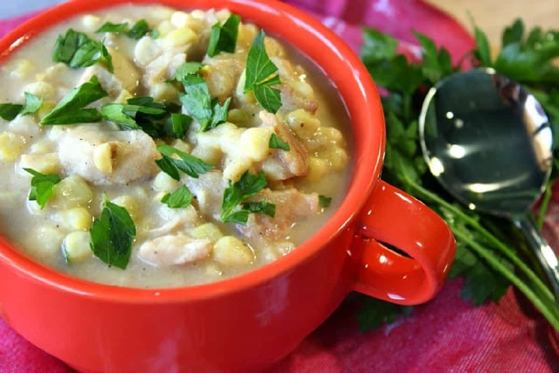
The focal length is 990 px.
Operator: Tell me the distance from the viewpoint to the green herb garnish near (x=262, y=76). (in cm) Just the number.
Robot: 26.9
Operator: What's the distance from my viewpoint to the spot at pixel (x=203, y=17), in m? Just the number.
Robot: 0.296
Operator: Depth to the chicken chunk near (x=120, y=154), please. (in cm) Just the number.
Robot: 25.4
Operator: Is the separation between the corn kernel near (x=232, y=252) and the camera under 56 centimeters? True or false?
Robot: true
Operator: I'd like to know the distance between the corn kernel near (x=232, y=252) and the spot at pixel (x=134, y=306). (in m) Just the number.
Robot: 0.028
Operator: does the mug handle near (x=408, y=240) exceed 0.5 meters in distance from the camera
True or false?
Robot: false
